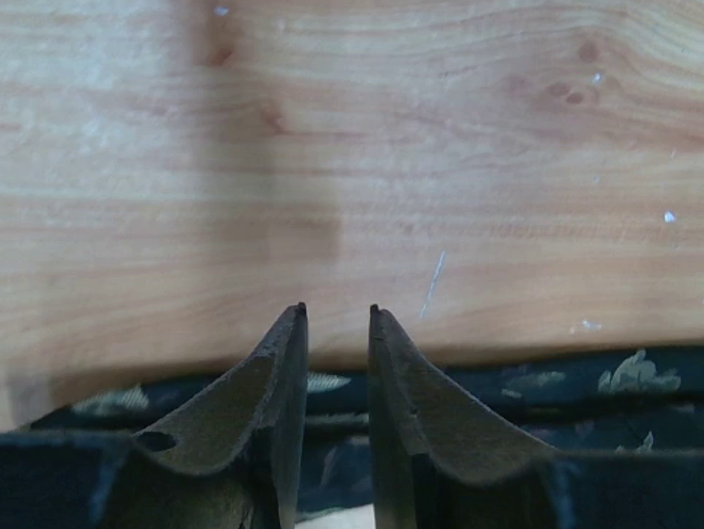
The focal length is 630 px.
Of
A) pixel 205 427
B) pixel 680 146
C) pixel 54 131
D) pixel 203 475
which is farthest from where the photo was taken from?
pixel 680 146

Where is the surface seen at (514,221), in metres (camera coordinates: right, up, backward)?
(0.045, 0.012, -0.173)

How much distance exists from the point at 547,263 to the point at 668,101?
0.053 m

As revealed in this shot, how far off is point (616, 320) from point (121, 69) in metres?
0.159

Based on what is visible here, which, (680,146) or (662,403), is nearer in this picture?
(680,146)

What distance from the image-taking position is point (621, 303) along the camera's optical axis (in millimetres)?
194

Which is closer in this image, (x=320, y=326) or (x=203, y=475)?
(x=203, y=475)

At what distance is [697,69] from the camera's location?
15.8cm

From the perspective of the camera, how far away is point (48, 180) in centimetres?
14.7

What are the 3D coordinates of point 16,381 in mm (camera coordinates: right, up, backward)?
(-94, -33, -175)

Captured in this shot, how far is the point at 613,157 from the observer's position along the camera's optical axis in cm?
16.8

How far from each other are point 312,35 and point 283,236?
0.051m

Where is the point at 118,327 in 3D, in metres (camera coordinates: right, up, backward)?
(-0.064, -0.017, -0.171)

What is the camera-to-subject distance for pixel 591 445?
203mm

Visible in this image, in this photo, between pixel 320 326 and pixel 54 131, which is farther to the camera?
pixel 320 326

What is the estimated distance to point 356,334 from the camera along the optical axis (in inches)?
7.28

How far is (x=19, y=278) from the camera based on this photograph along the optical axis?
159mm

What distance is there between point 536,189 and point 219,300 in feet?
0.298

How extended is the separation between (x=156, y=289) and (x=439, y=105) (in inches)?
3.46

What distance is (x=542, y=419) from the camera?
203 millimetres

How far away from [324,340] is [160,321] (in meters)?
0.047

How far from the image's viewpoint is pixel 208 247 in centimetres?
16.3

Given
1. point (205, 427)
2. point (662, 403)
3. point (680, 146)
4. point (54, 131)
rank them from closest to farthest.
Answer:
point (205, 427) → point (54, 131) → point (680, 146) → point (662, 403)
